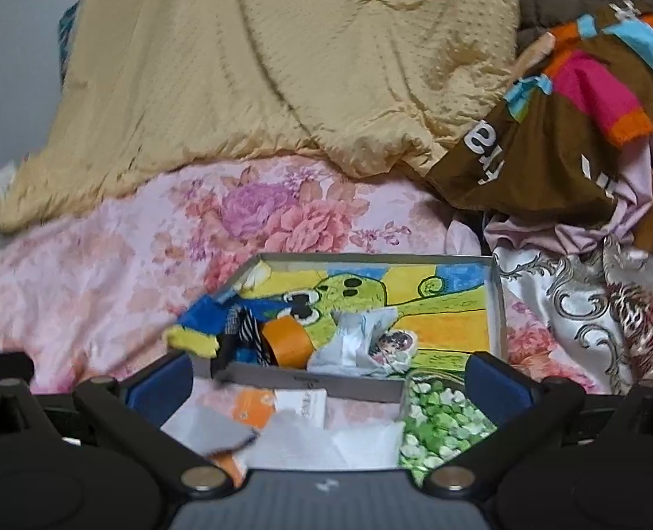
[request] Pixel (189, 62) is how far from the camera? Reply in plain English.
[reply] From the lens, pixel (189, 62) is about 33.2 inches away.
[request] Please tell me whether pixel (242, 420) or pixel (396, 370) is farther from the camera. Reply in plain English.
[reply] Comparing how far pixel (242, 420) and pixel (396, 370) are from the camera, the farther is pixel (396, 370).
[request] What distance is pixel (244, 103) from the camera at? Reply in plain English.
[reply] Looking through the camera, pixel (244, 103) is about 32.3 inches away.
